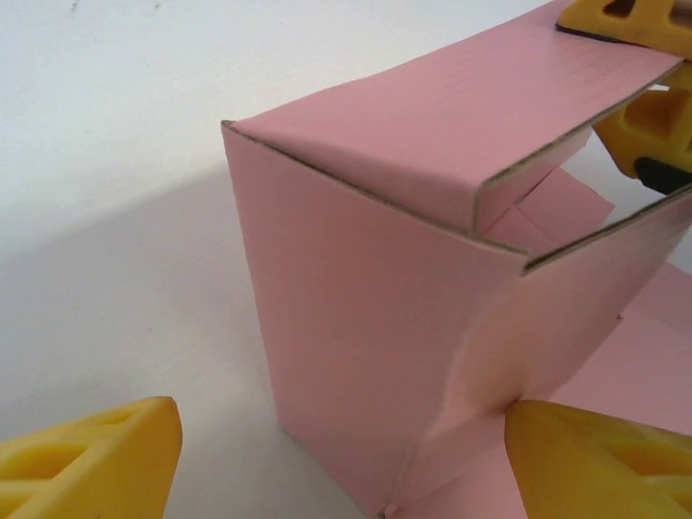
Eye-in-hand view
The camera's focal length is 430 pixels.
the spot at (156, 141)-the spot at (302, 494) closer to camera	The spot at (302, 494)
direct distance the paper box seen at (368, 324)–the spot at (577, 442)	1.6 in
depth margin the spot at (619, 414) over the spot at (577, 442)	3.4 in
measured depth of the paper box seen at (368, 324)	2.8 in
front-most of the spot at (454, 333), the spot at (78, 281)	The spot at (454, 333)
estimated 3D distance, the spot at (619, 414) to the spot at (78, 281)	7.8 in
